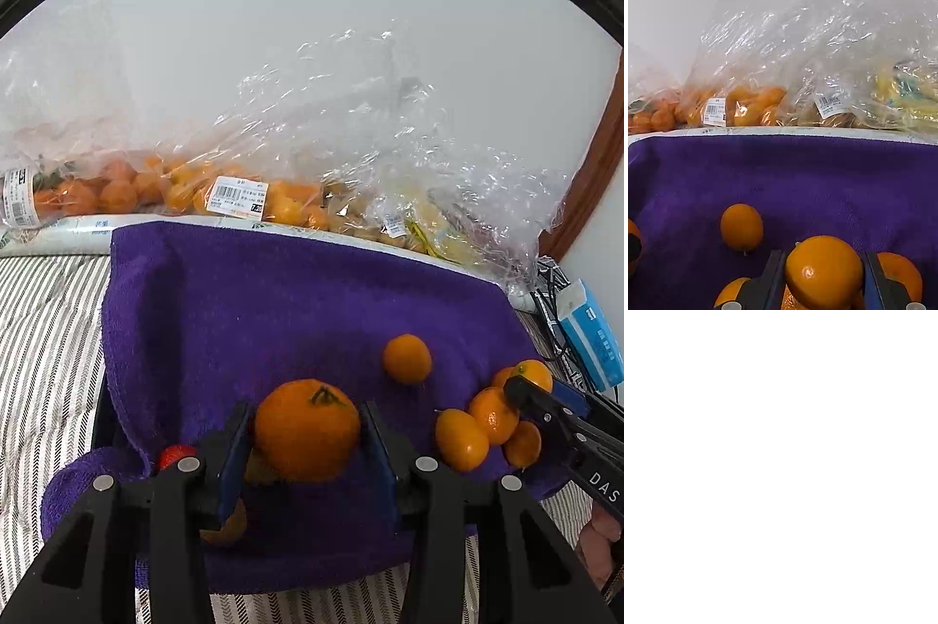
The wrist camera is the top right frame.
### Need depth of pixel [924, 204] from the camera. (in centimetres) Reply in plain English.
Measured from the camera, pixel [924, 204] is 17.3 centimetres away.

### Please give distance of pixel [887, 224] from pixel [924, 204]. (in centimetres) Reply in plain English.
Going straight from pixel [887, 224] to pixel [924, 204] covers 3.3 centimetres.

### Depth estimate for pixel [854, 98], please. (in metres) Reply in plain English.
In camera coordinates, pixel [854, 98] has a depth of 0.248 metres.

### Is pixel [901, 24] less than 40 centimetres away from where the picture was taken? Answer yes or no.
Yes.

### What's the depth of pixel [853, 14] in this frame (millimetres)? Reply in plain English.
Seen from the camera, pixel [853, 14] lies at a depth of 269 millimetres.

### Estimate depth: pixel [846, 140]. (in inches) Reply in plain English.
The distance between the lens and pixel [846, 140] is 8.7 inches.

